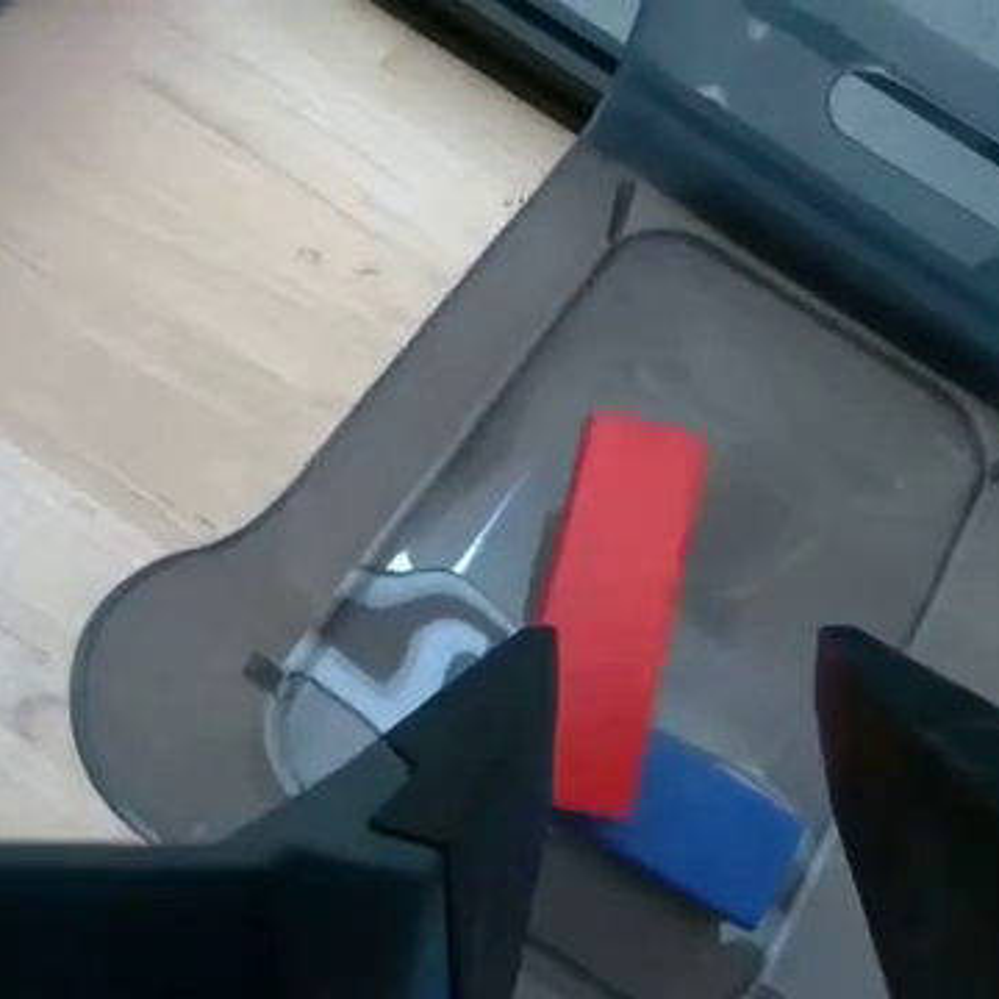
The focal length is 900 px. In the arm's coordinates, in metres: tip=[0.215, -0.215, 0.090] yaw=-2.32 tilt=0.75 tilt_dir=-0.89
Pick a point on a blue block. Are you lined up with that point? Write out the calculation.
Blue block: at (709, 817)
Going straight down, the gripper lands at: (589, 752)
Error right in the image ~ 0.024 m
Error up in the image ~ -0.014 m
Image right, in the arm's axes = (cos(yaw), sin(yaw)) = (cos(-2.32), sin(-2.32)) = (-0.681, -0.732)
Image up, in the arm's axes = (-sin(yaw), cos(yaw)) = (0.732, -0.681)
Move = error right * image right + error up * image up = 0.024 * (-0.681, -0.732) + (-0.014) * (0.732, -0.681) = (-0.027, -0.008) m
New position = tip + move = (0.215, -0.215) + (-0.027, -0.008) = (0.188, -0.223) m
Length of the move = sqrt((-0.027)**2 + (-0.008)**2) = 0.028 m
Lined up (within 0.02 m)? 0.028 >= 0.02, so no
